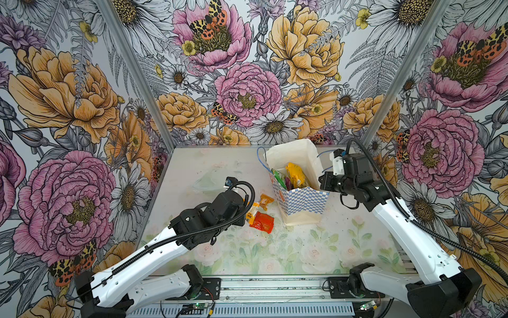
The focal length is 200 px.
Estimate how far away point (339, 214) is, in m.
0.95
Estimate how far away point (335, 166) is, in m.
0.69
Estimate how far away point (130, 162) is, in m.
0.87
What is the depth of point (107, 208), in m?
0.74
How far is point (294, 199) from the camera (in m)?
0.77
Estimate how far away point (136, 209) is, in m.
0.91
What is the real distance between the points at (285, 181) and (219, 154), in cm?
46.6
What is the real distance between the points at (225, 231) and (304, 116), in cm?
73.0
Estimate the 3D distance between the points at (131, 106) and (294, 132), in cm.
83.3
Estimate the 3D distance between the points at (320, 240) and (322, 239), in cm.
0.8
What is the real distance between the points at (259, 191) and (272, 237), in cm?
23.6
